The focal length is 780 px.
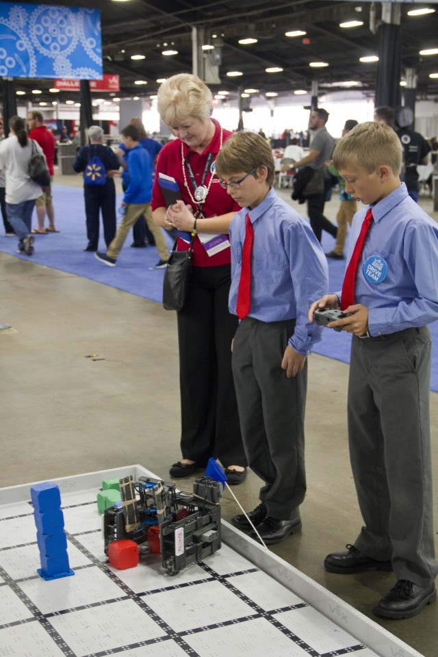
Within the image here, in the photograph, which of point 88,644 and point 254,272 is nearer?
point 88,644

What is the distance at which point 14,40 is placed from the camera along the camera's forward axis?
414 inches

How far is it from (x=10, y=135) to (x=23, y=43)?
167 centimetres

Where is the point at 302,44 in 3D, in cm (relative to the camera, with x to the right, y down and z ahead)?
(257, -868, 2384)

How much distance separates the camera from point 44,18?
1075cm

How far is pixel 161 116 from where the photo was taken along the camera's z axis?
2936 millimetres

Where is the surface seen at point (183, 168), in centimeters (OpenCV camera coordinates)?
(-14, -64, 310)

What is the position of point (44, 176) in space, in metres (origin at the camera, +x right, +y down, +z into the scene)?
(-2.03, -1.77, 9.09)

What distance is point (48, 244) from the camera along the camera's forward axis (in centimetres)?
1051

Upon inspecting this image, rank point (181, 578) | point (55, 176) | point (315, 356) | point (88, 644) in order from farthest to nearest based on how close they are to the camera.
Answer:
point (55, 176) → point (315, 356) → point (181, 578) → point (88, 644)

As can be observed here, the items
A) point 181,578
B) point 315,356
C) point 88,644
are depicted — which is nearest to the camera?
point 88,644

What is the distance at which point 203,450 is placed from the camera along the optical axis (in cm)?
337

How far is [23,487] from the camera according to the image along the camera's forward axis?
2.99 metres

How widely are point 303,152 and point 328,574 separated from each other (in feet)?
72.7

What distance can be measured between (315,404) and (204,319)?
1238 mm

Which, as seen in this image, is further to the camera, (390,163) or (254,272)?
(254,272)

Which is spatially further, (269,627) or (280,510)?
(280,510)

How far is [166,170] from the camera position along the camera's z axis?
10.3ft

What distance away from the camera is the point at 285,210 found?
8.48ft

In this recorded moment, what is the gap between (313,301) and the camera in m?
2.50

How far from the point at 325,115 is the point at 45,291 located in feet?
12.0

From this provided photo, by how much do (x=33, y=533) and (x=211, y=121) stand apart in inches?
66.6

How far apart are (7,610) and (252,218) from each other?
1436 millimetres
